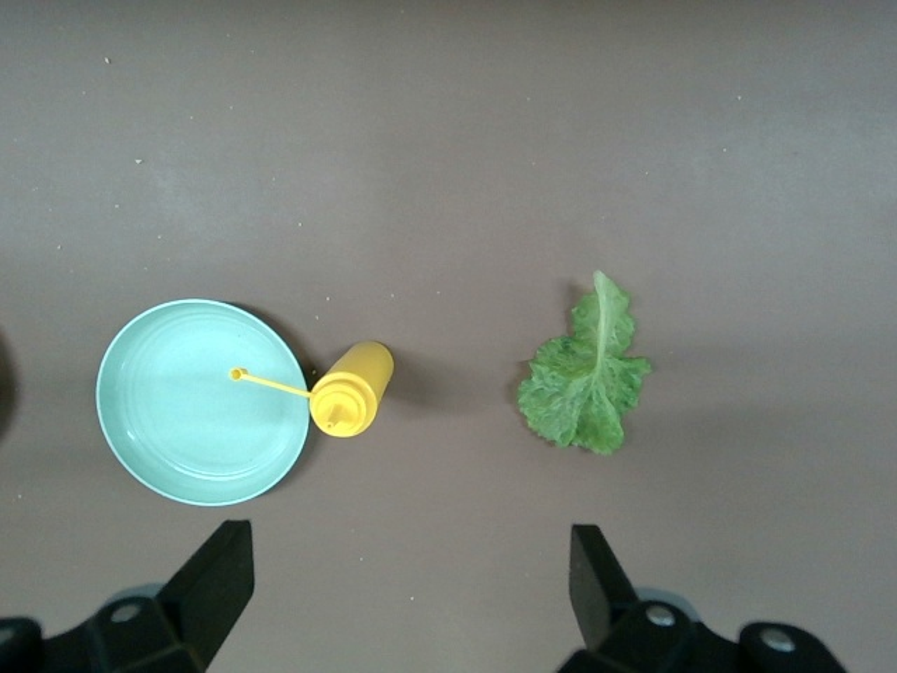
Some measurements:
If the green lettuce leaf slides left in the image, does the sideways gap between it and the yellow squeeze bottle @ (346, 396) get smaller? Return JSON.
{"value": "yes"}
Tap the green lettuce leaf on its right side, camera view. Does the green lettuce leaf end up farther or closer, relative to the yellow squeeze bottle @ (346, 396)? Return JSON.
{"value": "closer"}
